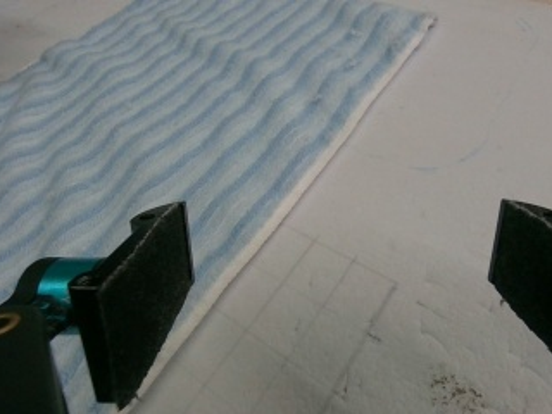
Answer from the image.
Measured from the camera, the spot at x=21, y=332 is 2.3 inches away.
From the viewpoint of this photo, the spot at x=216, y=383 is 5.3 inches away.
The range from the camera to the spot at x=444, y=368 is 4.9 inches.
